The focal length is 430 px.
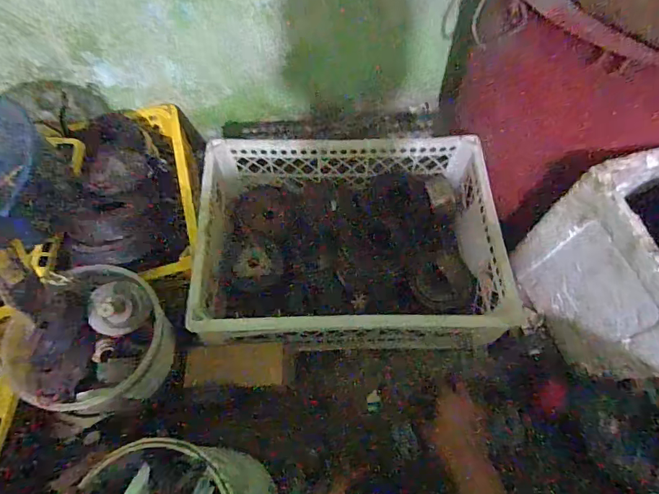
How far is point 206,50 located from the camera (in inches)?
25.99

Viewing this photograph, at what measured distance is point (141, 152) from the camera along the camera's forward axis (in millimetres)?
685

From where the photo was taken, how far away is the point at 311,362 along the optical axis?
25.04 inches

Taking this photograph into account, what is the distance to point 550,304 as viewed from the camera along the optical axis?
0.65 m

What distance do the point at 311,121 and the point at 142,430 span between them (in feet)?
1.95

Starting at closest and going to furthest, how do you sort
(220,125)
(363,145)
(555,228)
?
(555,228) → (363,145) → (220,125)

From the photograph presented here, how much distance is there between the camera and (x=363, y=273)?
0.69m

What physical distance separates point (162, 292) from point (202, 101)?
1.183ft

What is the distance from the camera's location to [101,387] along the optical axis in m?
0.47

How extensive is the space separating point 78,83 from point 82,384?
1.486ft

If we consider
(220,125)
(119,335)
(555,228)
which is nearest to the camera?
(119,335)

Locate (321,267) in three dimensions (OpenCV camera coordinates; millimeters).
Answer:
(-12, 32, 681)

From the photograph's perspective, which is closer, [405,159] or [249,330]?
[249,330]

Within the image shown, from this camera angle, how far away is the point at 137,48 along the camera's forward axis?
0.63 meters

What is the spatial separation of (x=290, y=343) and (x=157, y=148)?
384 mm

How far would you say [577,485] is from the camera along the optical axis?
0.56 m

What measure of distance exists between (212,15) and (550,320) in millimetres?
676

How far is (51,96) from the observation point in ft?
2.13

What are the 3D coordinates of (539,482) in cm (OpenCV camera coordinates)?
(28.1, 31.5, 57.3)

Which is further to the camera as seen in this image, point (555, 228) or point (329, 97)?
point (329, 97)

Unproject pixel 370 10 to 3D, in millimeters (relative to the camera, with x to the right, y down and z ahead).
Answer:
(65, -381, 690)

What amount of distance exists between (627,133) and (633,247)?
23.4cm

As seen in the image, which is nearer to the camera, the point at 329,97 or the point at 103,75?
the point at 103,75
